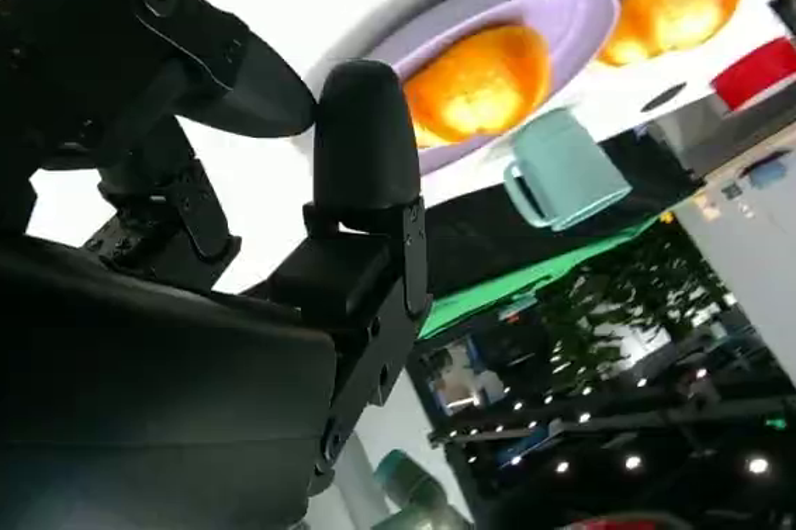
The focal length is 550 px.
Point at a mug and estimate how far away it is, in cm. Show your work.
Location: (570, 176)
Edge pixels: (515, 204), (598, 144)
Size in pixels = √((598 - 515)² + (204 - 144)²) = 102 px
True size ≈ 9.3 cm
Distance from the camera = focal length · true size / size in pixels = 550 · 9.3 / 102 = 50.1 cm
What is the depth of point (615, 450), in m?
4.207
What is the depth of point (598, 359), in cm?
399.2
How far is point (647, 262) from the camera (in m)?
4.046
